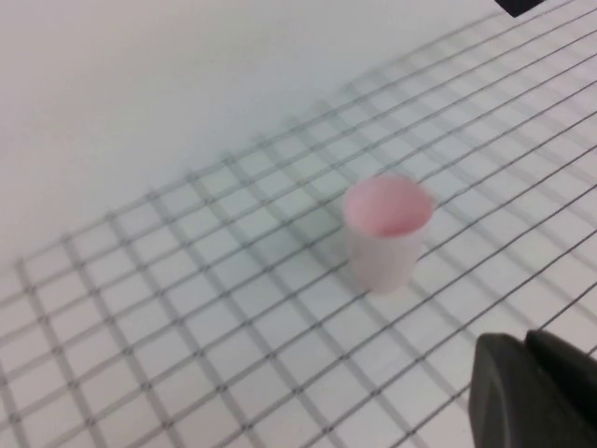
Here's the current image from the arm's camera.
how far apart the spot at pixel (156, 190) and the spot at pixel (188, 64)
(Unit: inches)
About 5.7 inches
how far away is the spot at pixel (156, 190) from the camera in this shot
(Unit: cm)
About 61.9 centimetres
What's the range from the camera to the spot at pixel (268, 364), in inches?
About 20.2 inches
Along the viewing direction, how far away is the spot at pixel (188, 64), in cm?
About 54.4 centimetres
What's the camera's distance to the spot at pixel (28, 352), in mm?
About 527 millimetres
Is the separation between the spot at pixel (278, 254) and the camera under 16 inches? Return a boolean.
False
